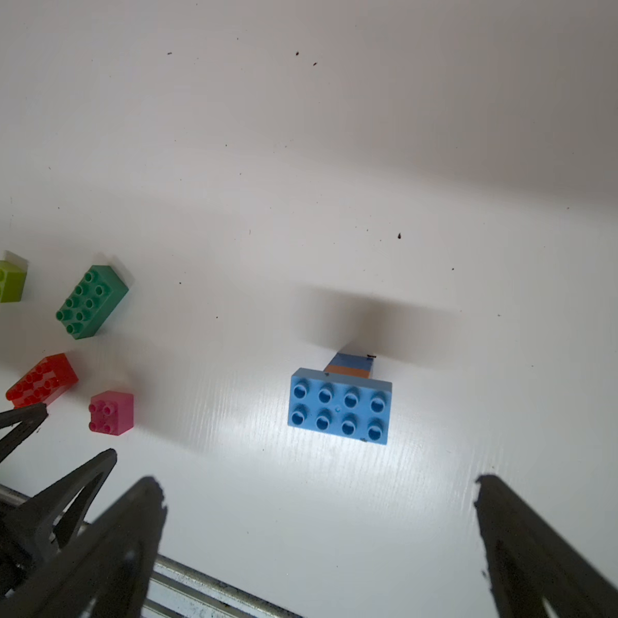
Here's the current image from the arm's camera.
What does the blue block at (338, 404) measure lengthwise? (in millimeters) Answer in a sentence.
I'd guess 61 millimeters.
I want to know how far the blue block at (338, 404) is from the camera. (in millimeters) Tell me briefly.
215 millimeters.
